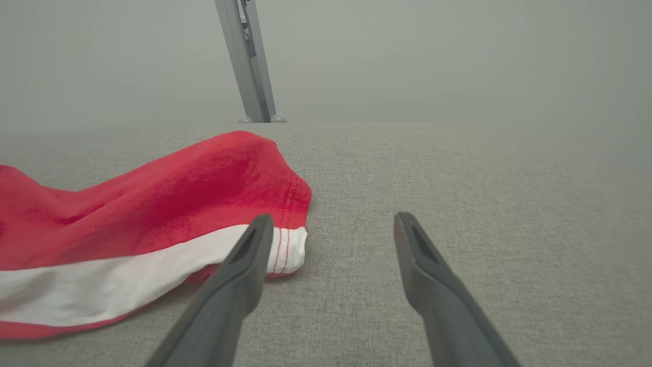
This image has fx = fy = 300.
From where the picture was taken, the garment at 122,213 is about 7.0 inches away.
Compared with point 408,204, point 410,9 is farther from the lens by 11.4 inches.
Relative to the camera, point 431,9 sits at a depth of 20.6 inches.
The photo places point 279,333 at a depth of 6.4 inches.
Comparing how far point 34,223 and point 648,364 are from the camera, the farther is point 34,223.
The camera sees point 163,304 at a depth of 7.0 inches.
